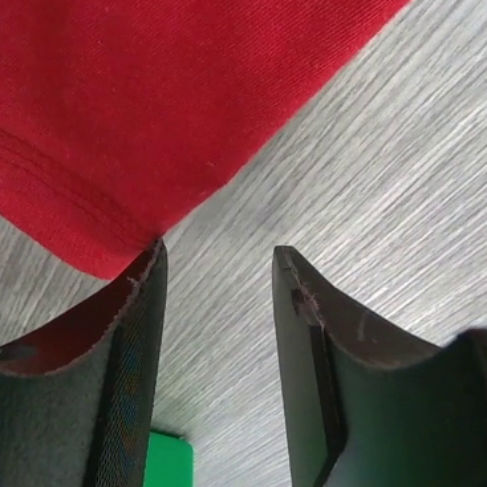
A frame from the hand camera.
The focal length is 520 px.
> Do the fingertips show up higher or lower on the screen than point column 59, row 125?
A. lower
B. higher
A
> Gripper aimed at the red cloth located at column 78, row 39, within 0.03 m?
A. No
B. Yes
A
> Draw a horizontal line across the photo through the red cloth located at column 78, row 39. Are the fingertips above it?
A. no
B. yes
A
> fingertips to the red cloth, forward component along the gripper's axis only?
0.017 m.
